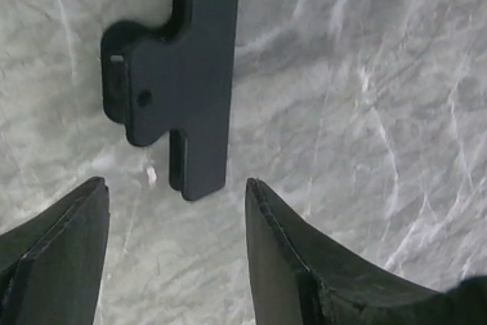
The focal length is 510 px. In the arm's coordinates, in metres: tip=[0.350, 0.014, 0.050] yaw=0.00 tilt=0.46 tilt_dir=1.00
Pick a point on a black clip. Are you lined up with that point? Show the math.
Black clip: at (166, 75)
Spot straight below the gripper: (150, 128)
Gap right in the image ~ 0.004 m
Gap up in the image ~ 0.026 m
Image right, in the arm's axes = (cos(yaw), sin(yaw)) = (cos(0.00), sin(0.00)) = (1.000, 0.000)
Image up, in the arm's axes = (-sin(yaw), cos(yaw)) = (0.000, 1.000)
Move = gap right * image right + gap up * image up = 0.004 * (1.000, 0.000) + 0.026 * (0.000, 1.000) = (0.004, 0.026) m
New position = tip + move = (0.350, 0.014) + (0.004, 0.026) = (0.354, 0.040) m
Distance to move = sqrt(0.004**2 + 0.026**2) = 0.026 m
Lined up (within 0.02 m)? 0.026 >= 0.02, so no
